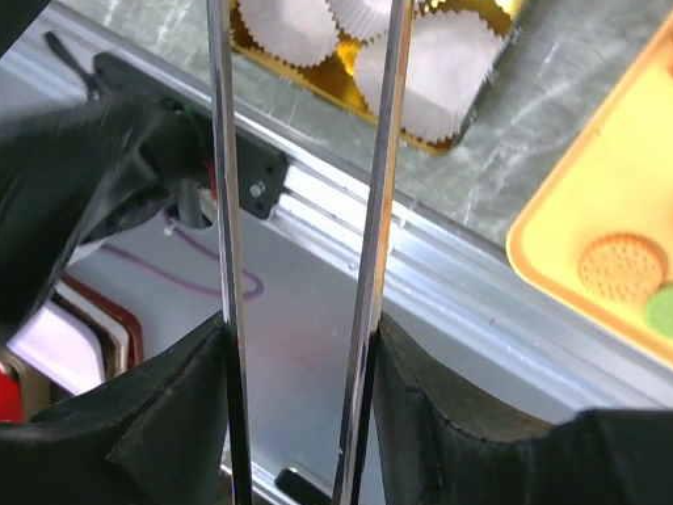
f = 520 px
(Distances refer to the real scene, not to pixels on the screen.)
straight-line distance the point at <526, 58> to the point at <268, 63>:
15.8 centimetres.
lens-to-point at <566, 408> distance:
42.4 centimetres.
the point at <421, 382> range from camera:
9.2 centimetres.
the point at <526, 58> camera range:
30.3 centimetres.
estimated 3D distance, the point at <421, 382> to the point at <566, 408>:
38.9 centimetres.
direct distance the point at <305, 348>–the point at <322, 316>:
5.6 centimetres.
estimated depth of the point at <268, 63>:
33.3 centimetres.
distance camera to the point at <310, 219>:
44.0 centimetres.
